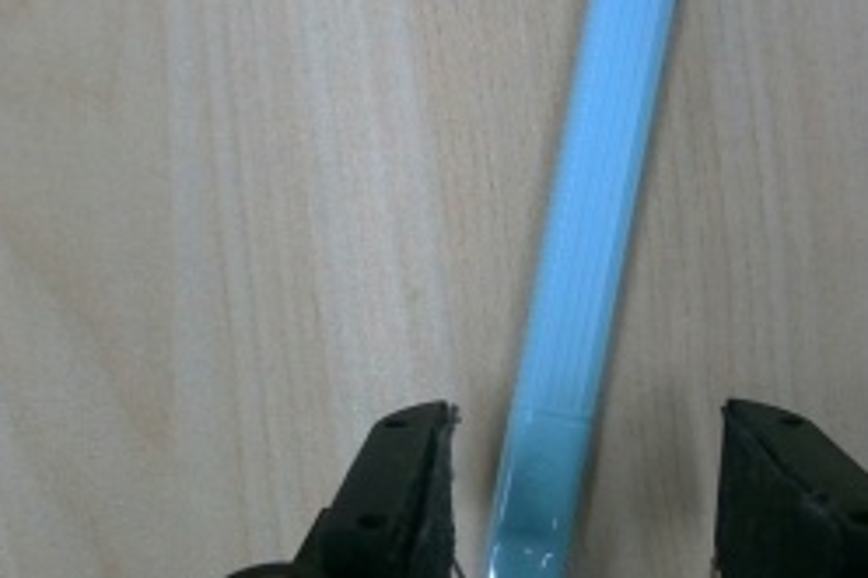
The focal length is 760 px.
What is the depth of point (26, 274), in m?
0.129
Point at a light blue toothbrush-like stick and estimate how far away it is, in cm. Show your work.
Pixel: (551, 474)
Opposite edges: (515, 396), (594, 411)
Size in pixels = sqrt((594 - 515)^2 + (411 - 396)^2) = 80 px
True size: about 1.3 cm
Distance from the camera = focal length * true size / size in pixels = 760 * 1.3 / 80 = 12.3 cm
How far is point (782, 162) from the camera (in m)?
0.116
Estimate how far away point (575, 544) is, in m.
0.124
